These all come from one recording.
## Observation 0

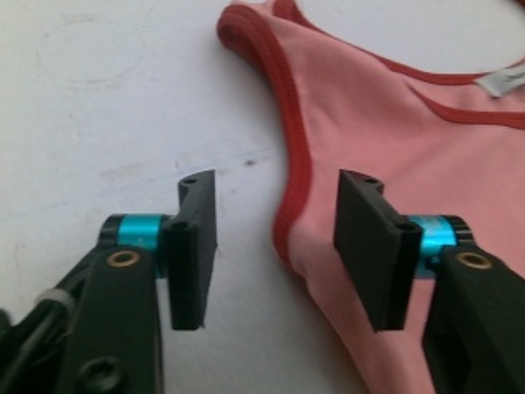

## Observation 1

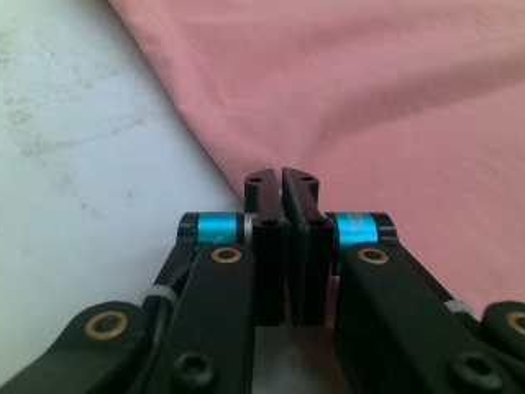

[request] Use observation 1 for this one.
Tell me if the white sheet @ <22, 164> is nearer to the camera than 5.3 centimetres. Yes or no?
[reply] no
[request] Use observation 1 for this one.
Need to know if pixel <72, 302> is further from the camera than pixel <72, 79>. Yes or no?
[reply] no
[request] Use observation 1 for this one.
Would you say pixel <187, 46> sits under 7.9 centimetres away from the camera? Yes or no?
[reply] no
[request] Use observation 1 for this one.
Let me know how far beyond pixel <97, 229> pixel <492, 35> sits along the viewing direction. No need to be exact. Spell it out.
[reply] twelve centimetres
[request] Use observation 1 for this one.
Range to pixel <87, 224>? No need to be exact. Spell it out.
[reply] ten centimetres
